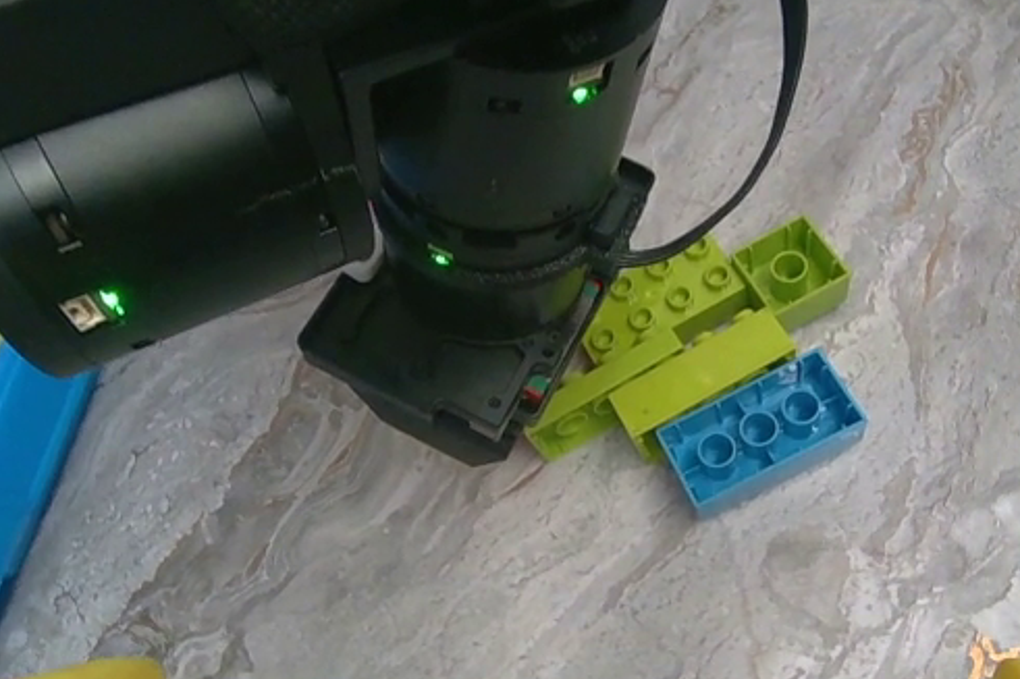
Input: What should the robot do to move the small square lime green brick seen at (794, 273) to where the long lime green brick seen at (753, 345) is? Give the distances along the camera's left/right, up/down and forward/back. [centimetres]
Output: left by 2.2, down by 2.9, back by 2.8
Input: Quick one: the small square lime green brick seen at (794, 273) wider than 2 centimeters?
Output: yes
